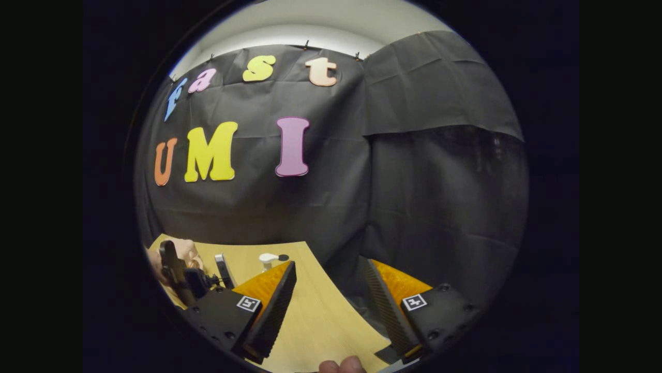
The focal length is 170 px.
which one is more distant the spot at (282, 239) or the spot at (225, 208) The spot at (282, 239)
How far from the camera would you say the spot at (214, 115) is? 60.2 cm
What's the range from the camera to the spot at (237, 155)? 69.9 cm
From where this photo was taken, how far away is the spot at (267, 200)? 79.6 cm
How far away from the viewer does the spot at (268, 161) sit? 75.5 cm
Depth estimate for the spot at (208, 233), please. 70.9 cm
Now find how far the spot at (208, 233) is from the spot at (225, 208). 19.9 cm
